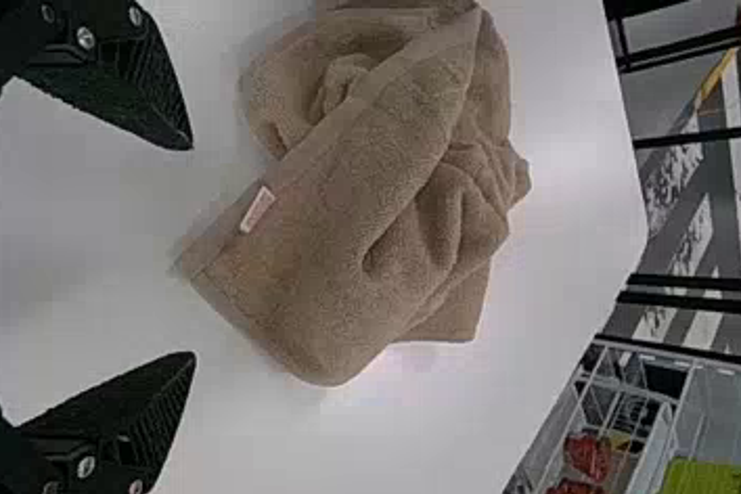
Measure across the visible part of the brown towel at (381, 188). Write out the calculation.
Physical span ≈ 15.3 cm
Edge pixels: (268, 150), (508, 232)
Span in pixels = √((508 - 268)² + (232 - 150)²) = 254 px
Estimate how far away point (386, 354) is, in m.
0.354
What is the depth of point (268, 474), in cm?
28.9
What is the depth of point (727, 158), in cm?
423.9
